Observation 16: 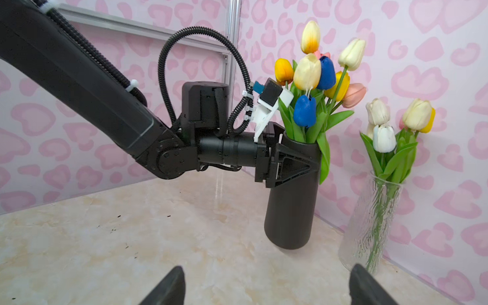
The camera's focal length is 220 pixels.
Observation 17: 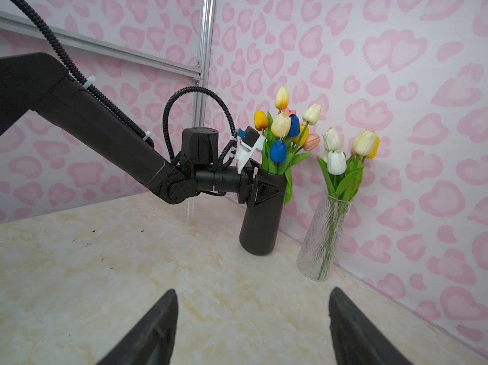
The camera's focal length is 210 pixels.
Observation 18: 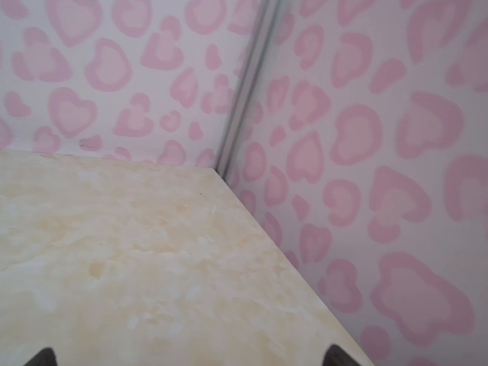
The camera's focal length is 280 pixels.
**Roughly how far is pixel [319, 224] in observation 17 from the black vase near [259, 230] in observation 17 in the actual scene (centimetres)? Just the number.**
14.3

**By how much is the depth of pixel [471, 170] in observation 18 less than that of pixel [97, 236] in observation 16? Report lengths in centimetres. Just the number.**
17.0

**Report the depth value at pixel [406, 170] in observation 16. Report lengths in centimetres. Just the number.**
36.2

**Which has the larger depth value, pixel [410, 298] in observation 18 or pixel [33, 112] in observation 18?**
pixel [33, 112] in observation 18

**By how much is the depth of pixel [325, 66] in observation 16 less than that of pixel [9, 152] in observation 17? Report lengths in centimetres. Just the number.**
22.9

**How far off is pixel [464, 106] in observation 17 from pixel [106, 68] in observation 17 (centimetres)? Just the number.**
85.5

